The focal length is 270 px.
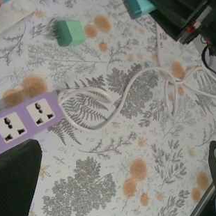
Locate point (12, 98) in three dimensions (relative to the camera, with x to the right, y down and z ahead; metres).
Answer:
(-0.144, -0.014, 0.422)

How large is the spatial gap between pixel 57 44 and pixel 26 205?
40.1 cm

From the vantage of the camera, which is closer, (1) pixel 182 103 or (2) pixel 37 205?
(2) pixel 37 205

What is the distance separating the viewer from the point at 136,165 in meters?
0.51

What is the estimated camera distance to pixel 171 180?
54.5 cm

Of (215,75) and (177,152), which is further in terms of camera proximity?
(215,75)

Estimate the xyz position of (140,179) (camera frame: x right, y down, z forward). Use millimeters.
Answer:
(61, 133, 504)

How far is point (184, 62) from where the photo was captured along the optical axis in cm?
68.7

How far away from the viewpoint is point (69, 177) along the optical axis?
43.2 centimetres

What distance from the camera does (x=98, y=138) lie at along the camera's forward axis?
48.2 centimetres

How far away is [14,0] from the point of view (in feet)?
1.44

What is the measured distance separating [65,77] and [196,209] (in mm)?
380

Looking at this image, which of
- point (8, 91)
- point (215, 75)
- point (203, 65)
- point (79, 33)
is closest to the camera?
point (8, 91)

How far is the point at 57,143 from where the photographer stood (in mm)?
438

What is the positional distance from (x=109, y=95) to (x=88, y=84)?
0.05m

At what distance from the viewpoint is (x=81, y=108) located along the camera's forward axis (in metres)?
0.48

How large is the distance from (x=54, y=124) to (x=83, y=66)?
13.0cm

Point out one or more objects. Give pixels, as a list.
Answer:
- white cable [127, 92]
